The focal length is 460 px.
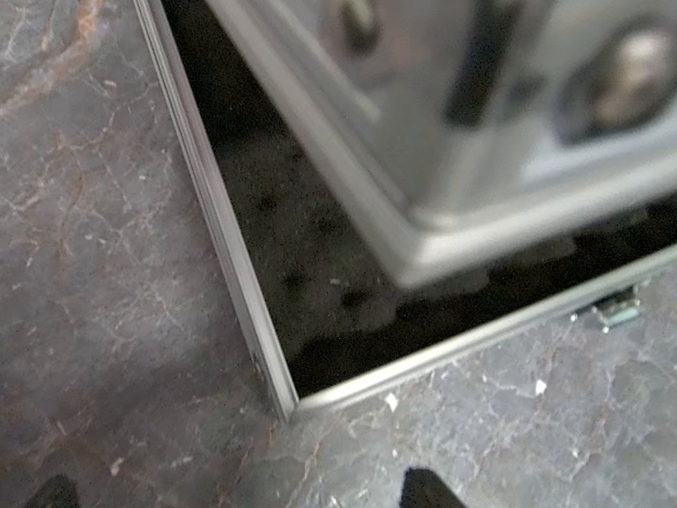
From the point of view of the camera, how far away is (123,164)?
0.149 metres

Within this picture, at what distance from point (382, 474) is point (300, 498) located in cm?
2.7

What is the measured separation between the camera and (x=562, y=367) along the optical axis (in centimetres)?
18.0

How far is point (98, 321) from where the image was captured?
0.438 ft

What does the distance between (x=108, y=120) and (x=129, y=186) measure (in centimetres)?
2.6

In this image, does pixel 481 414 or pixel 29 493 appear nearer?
pixel 29 493

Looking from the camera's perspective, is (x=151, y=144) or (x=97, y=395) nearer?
(x=97, y=395)

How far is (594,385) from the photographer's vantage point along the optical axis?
183mm

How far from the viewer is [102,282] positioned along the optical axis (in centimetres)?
13.7

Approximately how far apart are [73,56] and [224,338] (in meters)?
0.113

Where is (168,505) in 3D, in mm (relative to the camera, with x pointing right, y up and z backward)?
(-49, -68, -127)

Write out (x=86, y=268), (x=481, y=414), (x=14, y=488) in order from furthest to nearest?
(x=481, y=414)
(x=86, y=268)
(x=14, y=488)

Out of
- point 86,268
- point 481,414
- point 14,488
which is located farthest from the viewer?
point 481,414

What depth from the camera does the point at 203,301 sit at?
14.6cm

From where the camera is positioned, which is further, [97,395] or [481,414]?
[481,414]

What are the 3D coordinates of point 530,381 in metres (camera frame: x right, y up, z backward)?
(0.062, -0.040, -0.175)

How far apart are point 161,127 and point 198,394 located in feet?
0.290

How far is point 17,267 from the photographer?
129mm

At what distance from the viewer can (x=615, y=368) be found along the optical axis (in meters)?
0.187

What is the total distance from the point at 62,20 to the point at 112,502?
158mm

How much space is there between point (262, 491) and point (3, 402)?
8.0 cm

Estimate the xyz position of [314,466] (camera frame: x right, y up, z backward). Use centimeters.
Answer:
(-0.8, -6.0, -14.3)

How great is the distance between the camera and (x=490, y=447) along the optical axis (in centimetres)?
16.4
